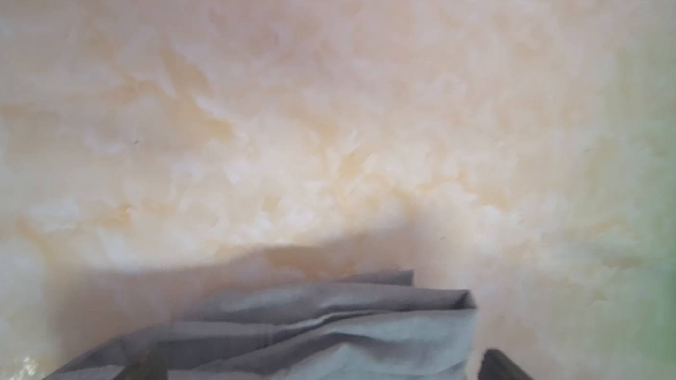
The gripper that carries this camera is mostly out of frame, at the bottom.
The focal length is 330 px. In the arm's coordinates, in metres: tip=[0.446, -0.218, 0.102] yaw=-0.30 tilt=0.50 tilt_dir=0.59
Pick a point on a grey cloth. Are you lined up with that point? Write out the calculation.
Grey cloth: pixel (316, 379)
Going straight down, the gripper lands at: (261, 267)
Error right in the image ≈ 0.025 m
Error up in the image ≈ -0.054 m
Image right, in the arm's axes = (cos(yaw), sin(yaw)) = (cos(-0.30), sin(-0.30)) = (0.955, -0.296)
Image up, in the arm's axes = (-sin(yaw), cos(yaw)) = (0.296, 0.955)
Move = error right * image right + error up * image up = 0.025 * (0.955, -0.296) + (-0.054) * (0.296, 0.955) = (0.008, -0.059) m
New position = tip + move = (0.446, -0.218) + (0.008, -0.059) = (0.454, -0.277) m
Length of the move = sqrt(0.008^2 + (-0.059)^2) = 0.060 m
Lined up (within 0.02 m)? 0.060 >= 0.02, so no
